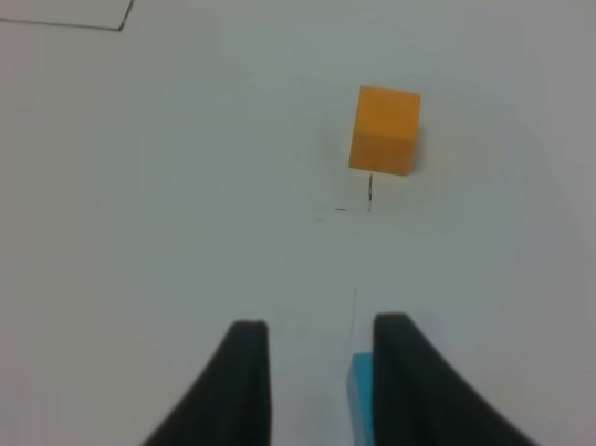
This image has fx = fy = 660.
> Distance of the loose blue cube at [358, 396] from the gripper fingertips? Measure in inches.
8.9
